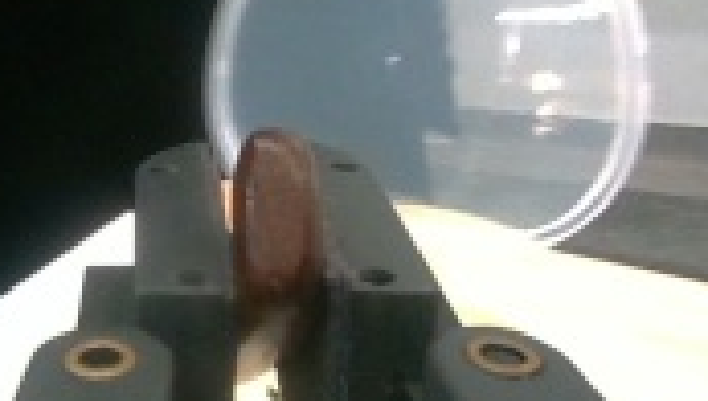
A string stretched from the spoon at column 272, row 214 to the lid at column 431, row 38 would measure 0.21 m.
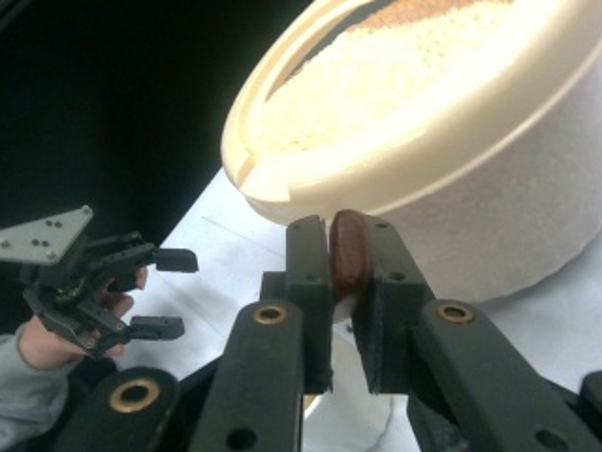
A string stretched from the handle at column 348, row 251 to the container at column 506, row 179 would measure 0.10 m.
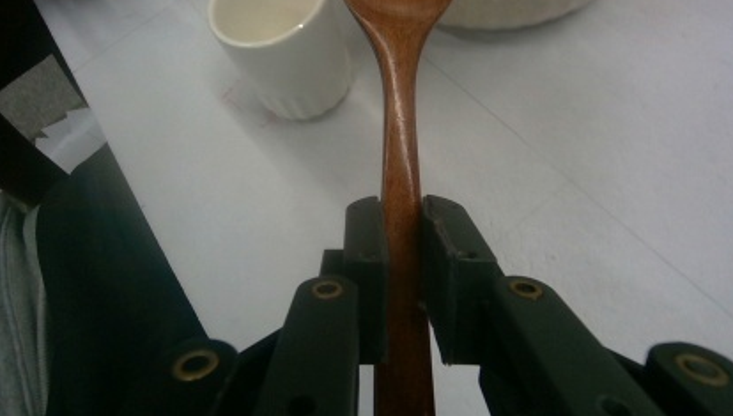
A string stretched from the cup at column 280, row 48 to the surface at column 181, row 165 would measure 0.11 m.
